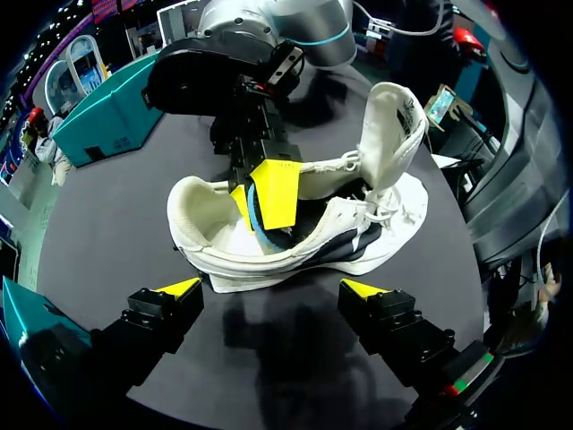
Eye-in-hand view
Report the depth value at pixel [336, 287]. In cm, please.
Seen from the camera, pixel [336, 287] lies at a depth of 18.9 centimetres.
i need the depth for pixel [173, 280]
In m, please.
Pixel [173, 280] is at a depth of 0.186 metres.
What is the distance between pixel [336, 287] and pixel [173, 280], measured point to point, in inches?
The 3D distance between pixel [336, 287] and pixel [173, 280] comes to 7.3 inches.
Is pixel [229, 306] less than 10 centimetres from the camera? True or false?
False
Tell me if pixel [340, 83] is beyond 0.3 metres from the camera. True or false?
True
